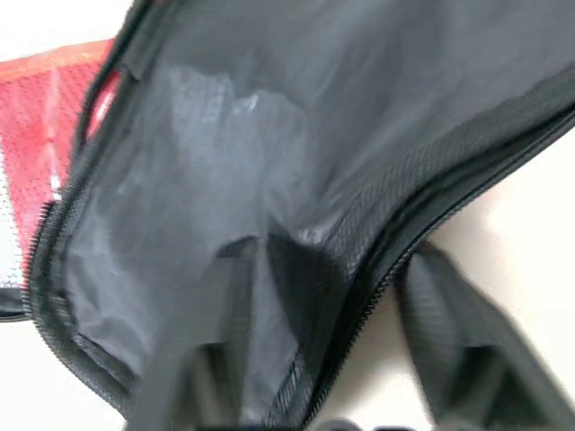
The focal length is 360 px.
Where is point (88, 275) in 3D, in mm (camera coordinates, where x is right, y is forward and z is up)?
(-72, 130, -22)

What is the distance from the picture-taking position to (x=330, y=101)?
104mm

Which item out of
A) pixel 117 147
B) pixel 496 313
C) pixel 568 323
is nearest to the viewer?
pixel 496 313

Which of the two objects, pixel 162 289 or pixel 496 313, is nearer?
pixel 496 313

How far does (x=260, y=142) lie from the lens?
0.11 m

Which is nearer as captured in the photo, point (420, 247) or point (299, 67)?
point (420, 247)

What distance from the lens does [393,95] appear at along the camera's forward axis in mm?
99

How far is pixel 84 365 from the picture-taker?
12.1cm

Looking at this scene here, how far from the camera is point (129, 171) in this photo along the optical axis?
131mm

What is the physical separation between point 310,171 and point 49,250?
107 millimetres

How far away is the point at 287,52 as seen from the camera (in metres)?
0.11

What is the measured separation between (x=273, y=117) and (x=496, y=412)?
0.09 m

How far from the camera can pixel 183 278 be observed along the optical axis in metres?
0.12

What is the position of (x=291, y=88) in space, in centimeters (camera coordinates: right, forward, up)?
(0.3, 11.0, 3.9)

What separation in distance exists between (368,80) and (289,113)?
0.082 ft

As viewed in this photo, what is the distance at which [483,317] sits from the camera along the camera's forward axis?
6.6 centimetres

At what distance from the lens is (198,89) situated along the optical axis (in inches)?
4.82

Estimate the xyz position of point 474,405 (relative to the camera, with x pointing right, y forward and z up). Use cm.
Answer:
(3.5, 6.4, -3.5)

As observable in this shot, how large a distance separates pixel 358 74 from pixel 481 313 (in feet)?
0.23

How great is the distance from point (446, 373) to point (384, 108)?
0.07 m

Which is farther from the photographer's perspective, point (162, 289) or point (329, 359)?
point (162, 289)

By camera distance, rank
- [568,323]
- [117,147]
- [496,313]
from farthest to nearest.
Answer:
[117,147] → [568,323] → [496,313]

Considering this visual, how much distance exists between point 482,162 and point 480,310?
0.04 m
